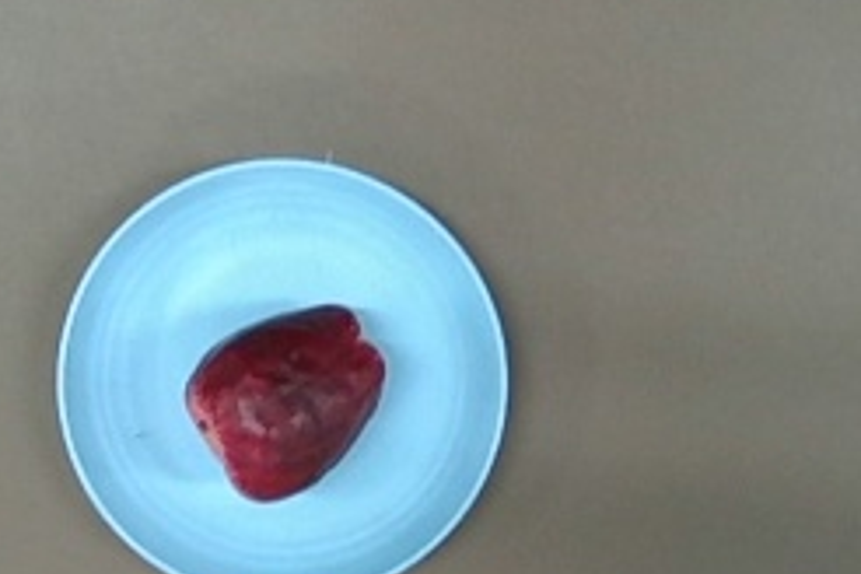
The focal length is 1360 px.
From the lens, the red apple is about 531 mm away.
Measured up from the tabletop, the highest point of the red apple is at 98 mm.
